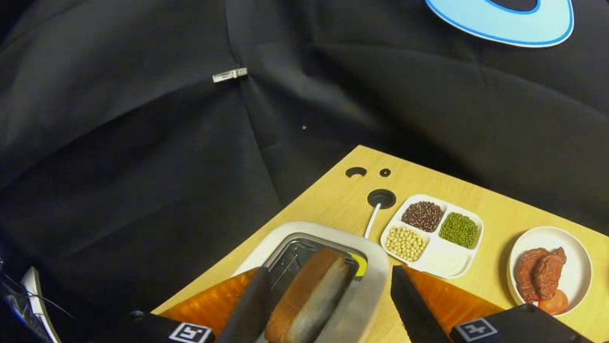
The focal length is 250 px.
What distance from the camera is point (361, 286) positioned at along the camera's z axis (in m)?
0.163

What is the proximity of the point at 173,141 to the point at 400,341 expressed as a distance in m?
0.639

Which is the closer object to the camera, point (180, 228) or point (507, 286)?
point (507, 286)

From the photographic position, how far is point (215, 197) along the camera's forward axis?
2.320 ft

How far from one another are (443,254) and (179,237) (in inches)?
26.19

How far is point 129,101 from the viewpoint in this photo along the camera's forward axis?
16.70 inches

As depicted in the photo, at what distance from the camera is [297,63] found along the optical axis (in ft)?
1.966

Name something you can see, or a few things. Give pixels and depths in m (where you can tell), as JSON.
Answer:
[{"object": "white divided dish", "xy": [444, 261], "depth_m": 0.299}, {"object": "round white plate", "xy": [573, 272]}, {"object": "pale wooden table", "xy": [493, 211], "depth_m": 0.363}, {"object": "white toaster", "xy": [364, 302], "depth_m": 0.150}]

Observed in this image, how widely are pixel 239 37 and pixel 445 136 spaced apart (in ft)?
1.916

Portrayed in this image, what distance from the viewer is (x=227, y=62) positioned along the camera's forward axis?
58.4 cm

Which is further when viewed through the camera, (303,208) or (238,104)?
(238,104)

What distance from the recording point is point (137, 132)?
1.530 ft

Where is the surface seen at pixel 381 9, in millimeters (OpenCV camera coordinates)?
(138, -364, 370)

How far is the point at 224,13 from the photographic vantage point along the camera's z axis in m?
0.495

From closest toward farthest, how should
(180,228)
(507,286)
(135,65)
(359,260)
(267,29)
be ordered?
(359,260)
(507,286)
(135,65)
(267,29)
(180,228)

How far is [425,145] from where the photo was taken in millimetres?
514

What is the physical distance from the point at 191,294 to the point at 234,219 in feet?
1.591

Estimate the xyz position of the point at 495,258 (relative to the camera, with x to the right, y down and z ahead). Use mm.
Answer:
(299, 160, 286)
